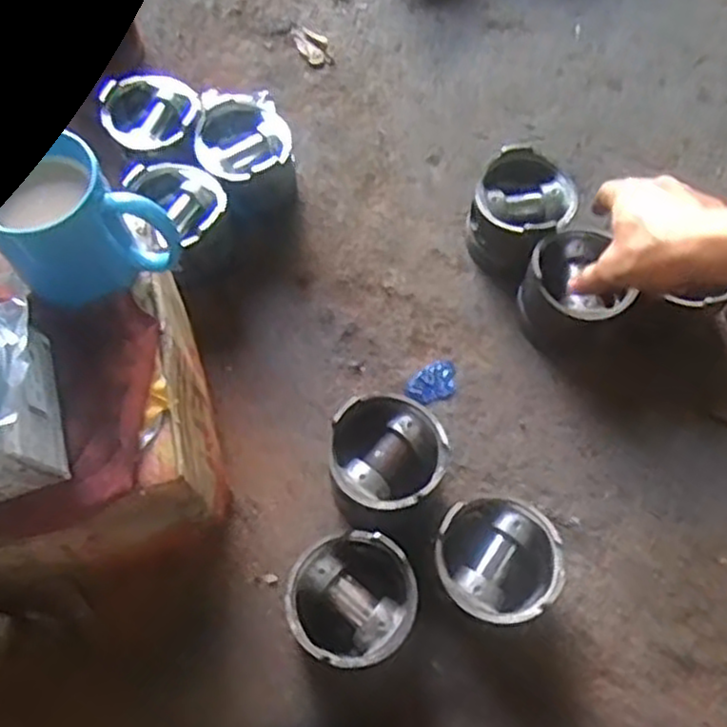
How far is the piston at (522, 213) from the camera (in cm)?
72.4
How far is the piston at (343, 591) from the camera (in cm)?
57.0
